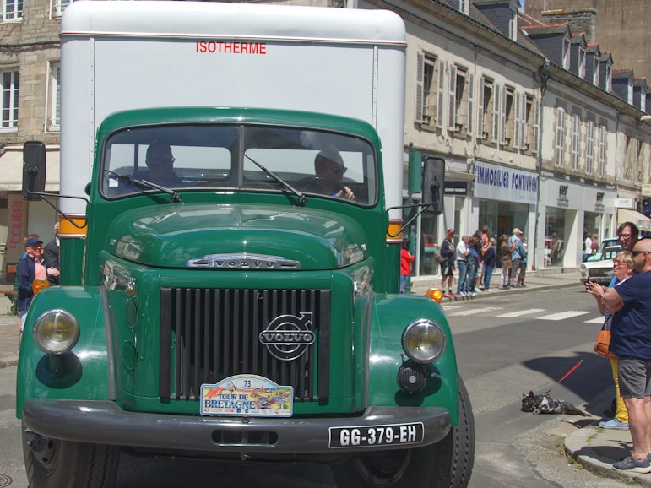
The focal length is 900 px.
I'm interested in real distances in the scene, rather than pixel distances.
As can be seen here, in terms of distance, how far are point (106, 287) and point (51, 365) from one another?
60cm

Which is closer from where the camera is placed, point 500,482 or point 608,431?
point 500,482

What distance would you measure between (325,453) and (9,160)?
21847 millimetres

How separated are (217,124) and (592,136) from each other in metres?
39.2

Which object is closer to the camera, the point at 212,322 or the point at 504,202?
the point at 212,322

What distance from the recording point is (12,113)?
2549cm

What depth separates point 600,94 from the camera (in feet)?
139

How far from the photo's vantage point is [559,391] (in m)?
10.6

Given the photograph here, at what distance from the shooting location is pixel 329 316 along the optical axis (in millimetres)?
4616

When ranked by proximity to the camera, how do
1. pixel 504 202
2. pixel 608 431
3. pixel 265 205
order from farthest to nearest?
pixel 504 202
pixel 608 431
pixel 265 205

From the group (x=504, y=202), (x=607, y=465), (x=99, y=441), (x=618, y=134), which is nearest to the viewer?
(x=99, y=441)

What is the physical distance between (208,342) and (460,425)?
1589 mm

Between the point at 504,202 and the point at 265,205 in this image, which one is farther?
the point at 504,202

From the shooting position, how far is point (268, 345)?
15.0 feet

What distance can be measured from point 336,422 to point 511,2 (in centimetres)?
3136

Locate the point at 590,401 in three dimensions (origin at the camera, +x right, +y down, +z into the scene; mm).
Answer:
(2936, 1745, 10123)

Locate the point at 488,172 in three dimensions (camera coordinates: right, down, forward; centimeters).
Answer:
(579, -254, 3236)

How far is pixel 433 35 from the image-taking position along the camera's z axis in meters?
28.2

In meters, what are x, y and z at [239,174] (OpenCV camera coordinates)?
(-0.57, -0.46, 5.97)

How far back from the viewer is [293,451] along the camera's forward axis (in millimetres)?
4450

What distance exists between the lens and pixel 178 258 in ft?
15.3

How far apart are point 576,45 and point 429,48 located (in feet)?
48.2

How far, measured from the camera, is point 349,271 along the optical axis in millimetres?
4948
